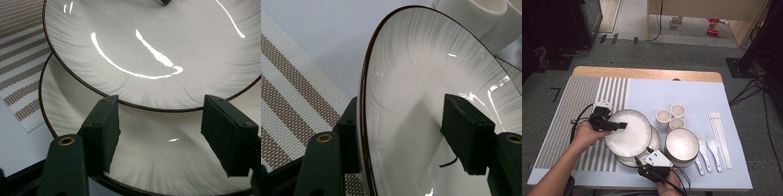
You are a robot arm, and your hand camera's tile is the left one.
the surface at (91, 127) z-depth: 7.1 centimetres
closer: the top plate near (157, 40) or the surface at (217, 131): The surface at (217, 131)
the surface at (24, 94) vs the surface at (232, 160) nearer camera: The surface at (232, 160)
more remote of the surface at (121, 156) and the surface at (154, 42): The surface at (154, 42)
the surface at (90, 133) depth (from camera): 7.1 centimetres
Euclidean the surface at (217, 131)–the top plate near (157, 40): 13.4 centimetres
